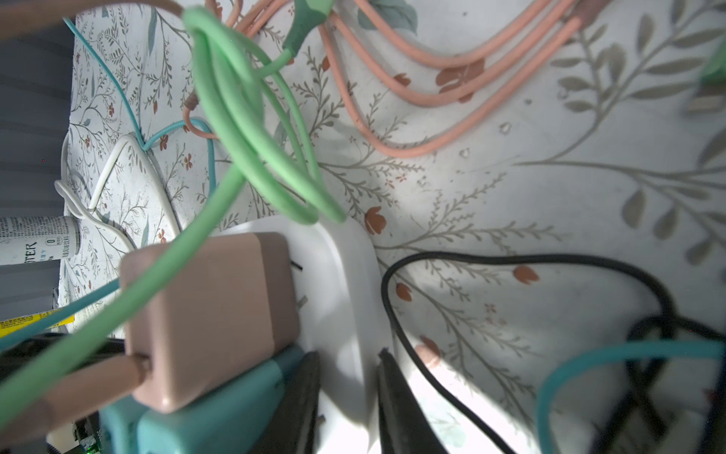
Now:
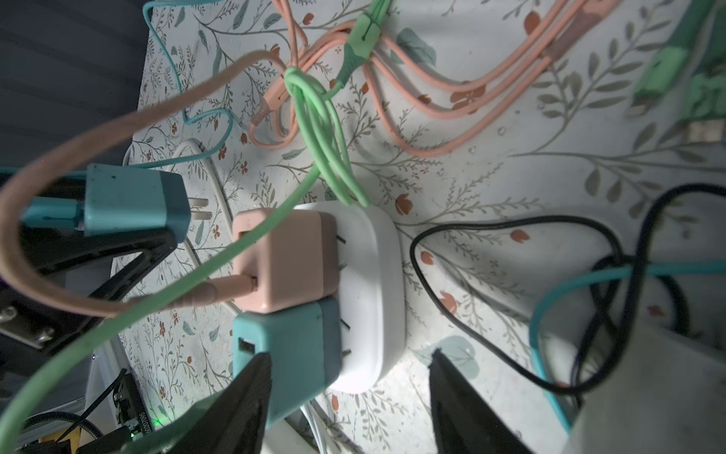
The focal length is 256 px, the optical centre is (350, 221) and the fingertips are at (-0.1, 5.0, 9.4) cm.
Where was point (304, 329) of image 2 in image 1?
[254, 411]
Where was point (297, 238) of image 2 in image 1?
[221, 280]
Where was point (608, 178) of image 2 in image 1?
[657, 204]
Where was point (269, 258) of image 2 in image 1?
[166, 327]
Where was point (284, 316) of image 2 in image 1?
[213, 403]
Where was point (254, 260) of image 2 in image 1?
[146, 330]
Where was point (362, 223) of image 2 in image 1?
[322, 243]
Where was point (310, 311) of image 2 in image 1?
[261, 377]
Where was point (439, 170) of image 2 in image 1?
[421, 179]
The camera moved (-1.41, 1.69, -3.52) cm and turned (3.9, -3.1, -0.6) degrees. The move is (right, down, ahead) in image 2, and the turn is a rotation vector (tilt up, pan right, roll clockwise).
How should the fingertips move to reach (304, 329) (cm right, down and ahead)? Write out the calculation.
Match in image 1: (254, 411)
Lens distortion: small
Corrected for the turn = (254, 411) rotated by (-3.9, 3.1, 0.6) degrees = (263, 434)
Shift in y = 434 − 329 = 105 px
Pixels from centre = 434 − 221 = 213 px
Depth = (focal length × move down − pixels from centre × move ahead) / shift = (256 × 1.69 − 213 × (-3.52)) / 105 = (432.64 − (-749.76)) / 105 = 1182.4 / 105 = 11.3 cm
Right of the camera ≈ -2.0 cm
Down from the camera ≈ 4.5 cm
Offset = (right, down, depth) − fingertips = (-2.0, 4.5, 11.3) − (-0.1, 5.0, 9.4) = (-1.9, -0.5, 1.9) cm
Between the fingers? no
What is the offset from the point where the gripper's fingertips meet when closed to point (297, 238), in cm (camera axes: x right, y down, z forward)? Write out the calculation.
Match in image 1: (221, 280)
Lens distortion: small
Corrected for the turn = (221, 280) rotated by (-3.9, 3.1, 0.6) degrees = (235, 296)
Shift in x = 235 − 297 = -62 px
Pixels from centre = 235 − 350 = -115 px
Depth = (focal length × move right − pixels from centre × move ahead) / shift = (256 × (-1.41) − (-115) × (-3.52)) / (-62) = (-360.96 − 404.8) / (-62) = -765.76 / (-62) = 12.4 cm
Right of the camera = (x − centre x) × depth / focal length = (297 − 350) × 12.4 / 256 = -2.6 cm
Down from the camera = (y − centre y) × depth / focal length = (238 − 221) × 12.4 / 256 = 0.8 cm
Offset = (right, down, depth) − fingertips = (-2.6, 0.8, 12.4) − (-0.1, 5.0, 9.4) = (-2.5, -4.2, 3.0) cm
Between the fingers? no
